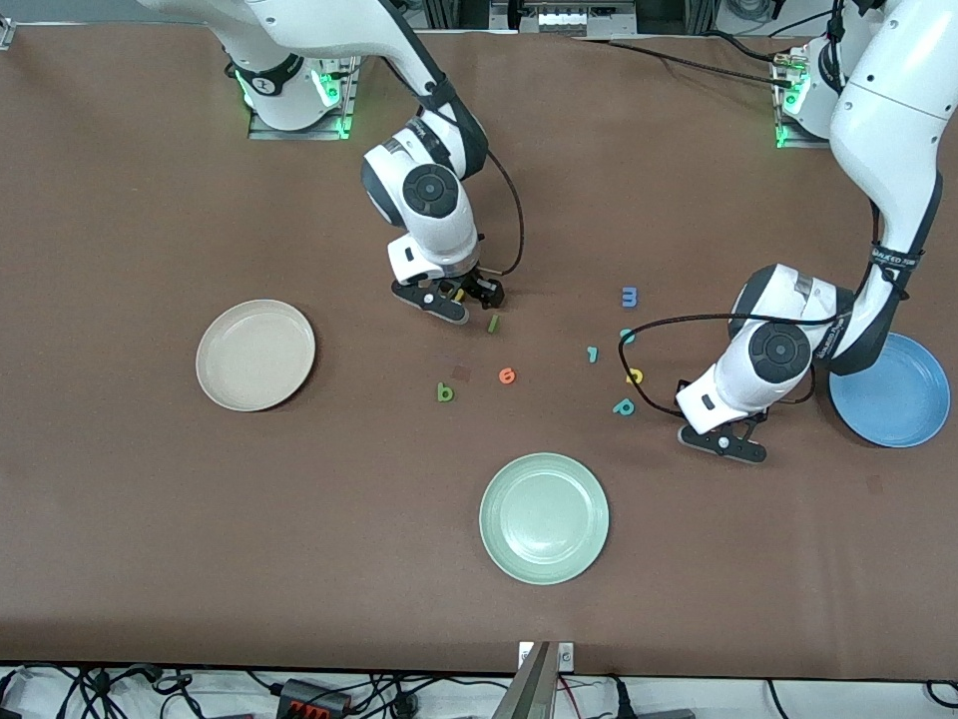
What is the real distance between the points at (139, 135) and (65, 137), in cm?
14.1
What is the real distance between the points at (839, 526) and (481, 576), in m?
0.564
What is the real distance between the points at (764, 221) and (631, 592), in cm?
70.1
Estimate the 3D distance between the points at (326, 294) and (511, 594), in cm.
60.6
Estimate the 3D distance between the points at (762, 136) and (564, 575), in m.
0.897
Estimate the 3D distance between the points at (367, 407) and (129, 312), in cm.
46.9
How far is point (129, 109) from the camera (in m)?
1.283
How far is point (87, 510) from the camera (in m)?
1.033
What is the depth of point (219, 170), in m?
1.239
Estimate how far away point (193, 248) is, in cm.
119.3
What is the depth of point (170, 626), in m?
0.976
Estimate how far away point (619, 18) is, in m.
2.214
